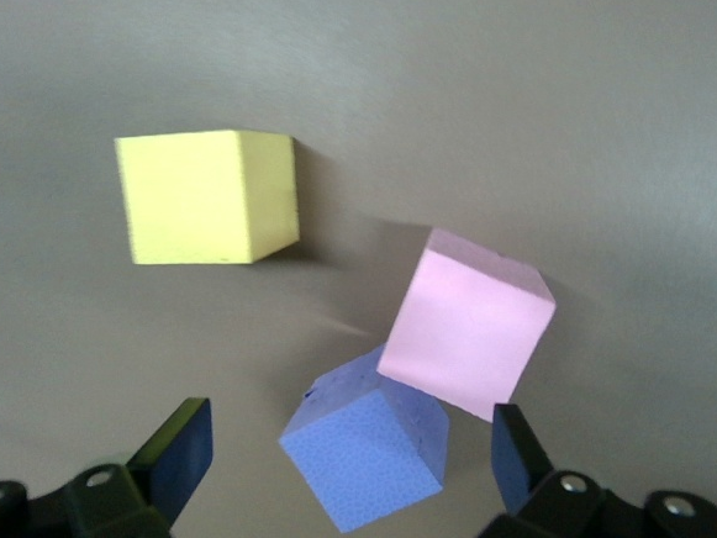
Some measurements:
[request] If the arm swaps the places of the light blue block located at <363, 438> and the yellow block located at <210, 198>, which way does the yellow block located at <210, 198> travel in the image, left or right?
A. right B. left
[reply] A.
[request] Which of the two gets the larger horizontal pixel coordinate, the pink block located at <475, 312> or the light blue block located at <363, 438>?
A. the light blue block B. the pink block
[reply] B.
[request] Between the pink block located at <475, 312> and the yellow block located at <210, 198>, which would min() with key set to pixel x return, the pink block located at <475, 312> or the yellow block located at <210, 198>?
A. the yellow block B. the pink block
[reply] A.
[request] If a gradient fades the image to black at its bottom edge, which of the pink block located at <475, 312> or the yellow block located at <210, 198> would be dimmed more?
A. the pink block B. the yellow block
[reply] A.
